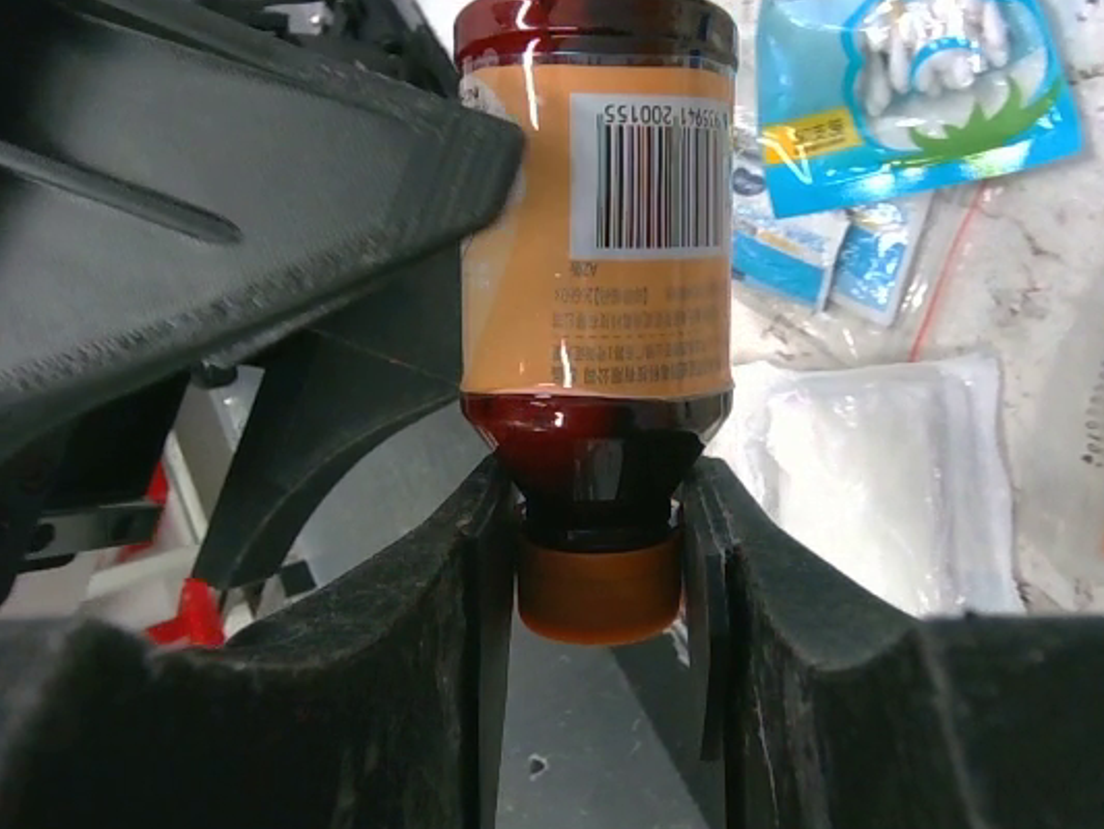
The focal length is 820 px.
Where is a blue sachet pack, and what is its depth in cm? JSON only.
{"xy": [912, 77], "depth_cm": 22.8}
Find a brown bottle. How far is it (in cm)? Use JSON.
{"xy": [599, 278], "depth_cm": 11.4}
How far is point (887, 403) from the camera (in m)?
0.255
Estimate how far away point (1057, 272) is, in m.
0.226
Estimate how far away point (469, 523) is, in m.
0.106
